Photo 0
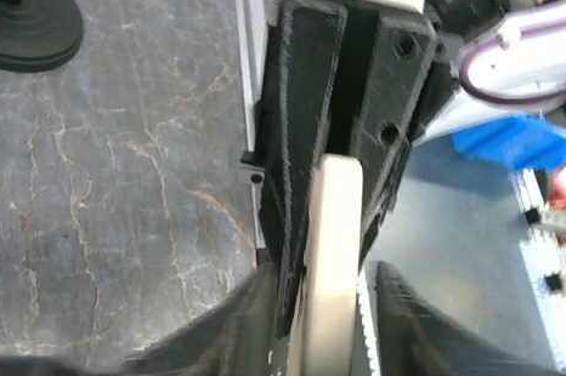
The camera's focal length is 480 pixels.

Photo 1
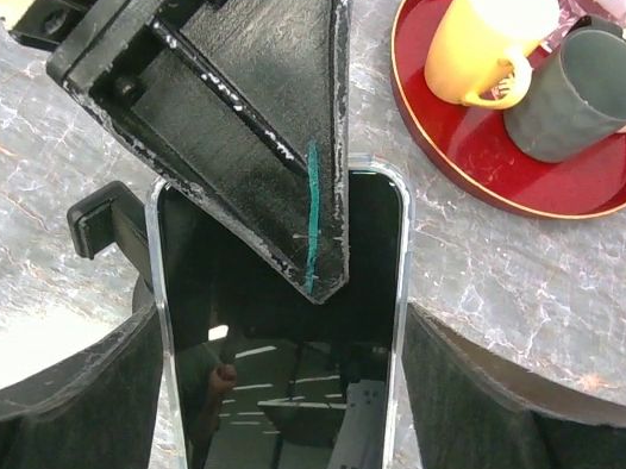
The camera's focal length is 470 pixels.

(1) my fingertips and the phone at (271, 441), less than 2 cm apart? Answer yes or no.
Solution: no
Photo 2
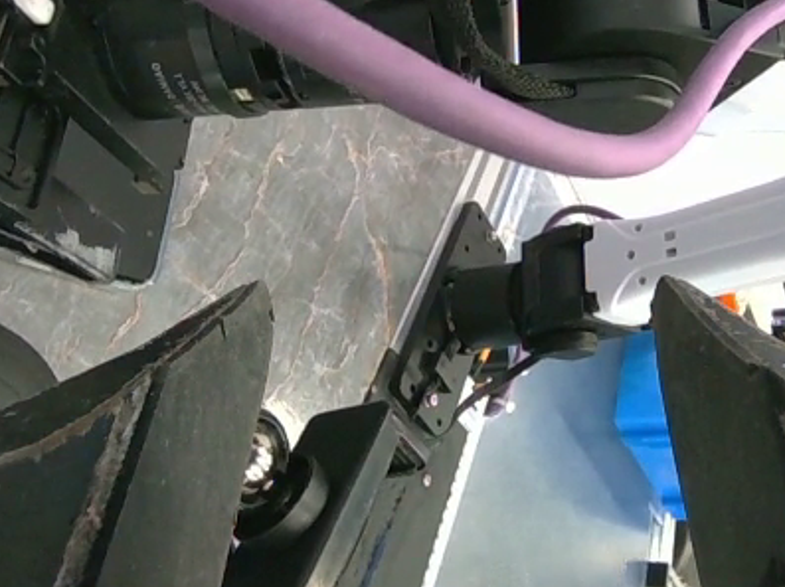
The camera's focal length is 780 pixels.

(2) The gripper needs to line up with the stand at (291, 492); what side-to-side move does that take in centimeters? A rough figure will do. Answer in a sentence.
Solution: The lateral shift required before the jaws line up with the stand at (291, 492) is 5 cm to the left.
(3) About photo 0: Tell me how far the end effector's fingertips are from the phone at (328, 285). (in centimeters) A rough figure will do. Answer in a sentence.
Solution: Measured at the fingertips, my distance to the phone at (328, 285) is 3 cm.
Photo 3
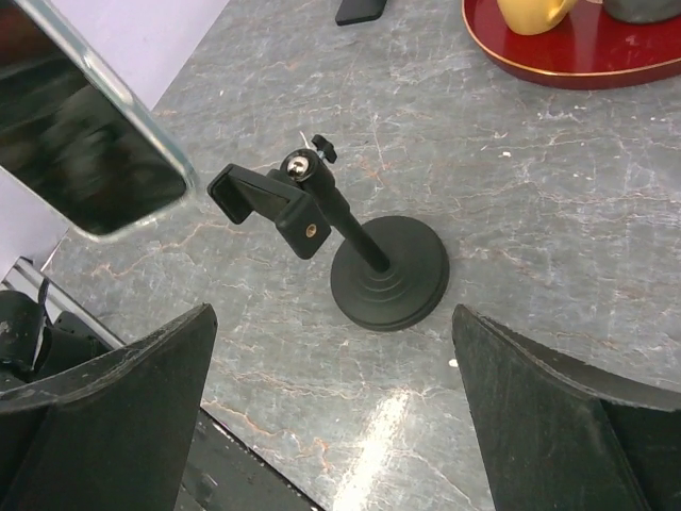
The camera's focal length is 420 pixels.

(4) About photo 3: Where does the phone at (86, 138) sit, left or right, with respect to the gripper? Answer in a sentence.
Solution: The side of the gripper that the phone at (86, 138) is on is the left.
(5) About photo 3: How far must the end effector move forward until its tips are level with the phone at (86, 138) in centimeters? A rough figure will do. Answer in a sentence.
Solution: The forward offset of the phone at (86, 138) from the gripper's fingertips along the gripper's axis is 5 cm.
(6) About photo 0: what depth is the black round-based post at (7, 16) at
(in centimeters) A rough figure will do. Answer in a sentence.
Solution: The camera sees the black round-based post at (7, 16) at a depth of 37 cm.
